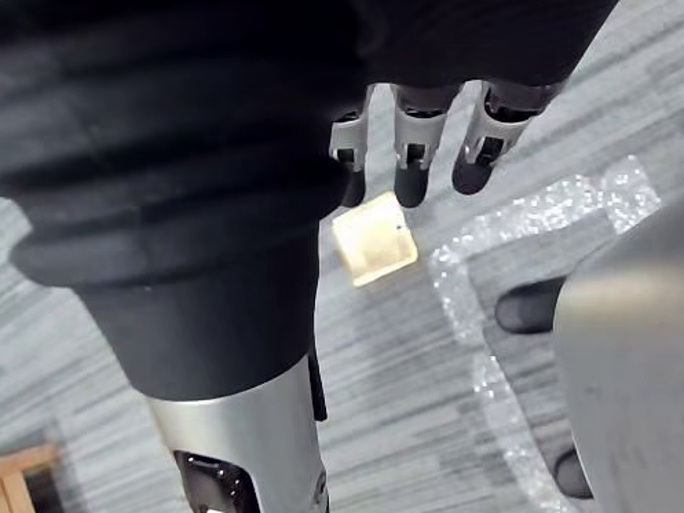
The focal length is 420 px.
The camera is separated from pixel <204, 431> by 5.6 centimeters.
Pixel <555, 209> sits 54.2 centimeters from the camera.
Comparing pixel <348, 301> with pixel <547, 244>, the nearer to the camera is pixel <547, 244>.
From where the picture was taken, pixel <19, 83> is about 3.9 centimeters away.
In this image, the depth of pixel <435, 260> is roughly 59.5 centimeters.
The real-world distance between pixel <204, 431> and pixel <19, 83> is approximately 4.5 centimeters.
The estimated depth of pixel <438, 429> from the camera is 57.2 centimeters.
